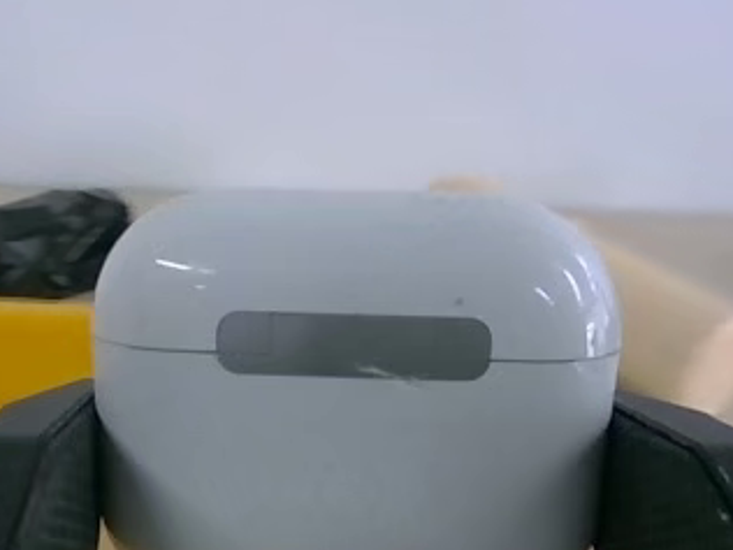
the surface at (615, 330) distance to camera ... 0.088 m.
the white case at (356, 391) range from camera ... 0.085 m.
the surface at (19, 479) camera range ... 0.070 m.
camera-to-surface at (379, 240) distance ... 0.086 m.
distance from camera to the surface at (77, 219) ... 0.425 m.
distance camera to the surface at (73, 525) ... 0.080 m.
